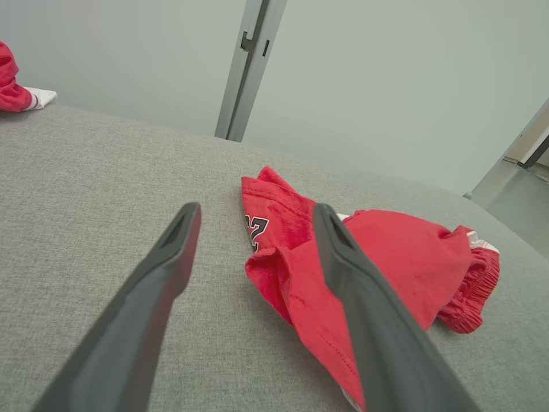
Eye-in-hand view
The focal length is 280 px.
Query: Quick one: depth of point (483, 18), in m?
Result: 0.710 metres
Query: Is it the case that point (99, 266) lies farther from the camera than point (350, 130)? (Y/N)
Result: N
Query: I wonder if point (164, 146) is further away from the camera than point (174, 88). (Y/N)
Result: N
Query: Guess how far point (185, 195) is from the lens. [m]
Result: 0.272 metres
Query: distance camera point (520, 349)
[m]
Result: 0.286 metres
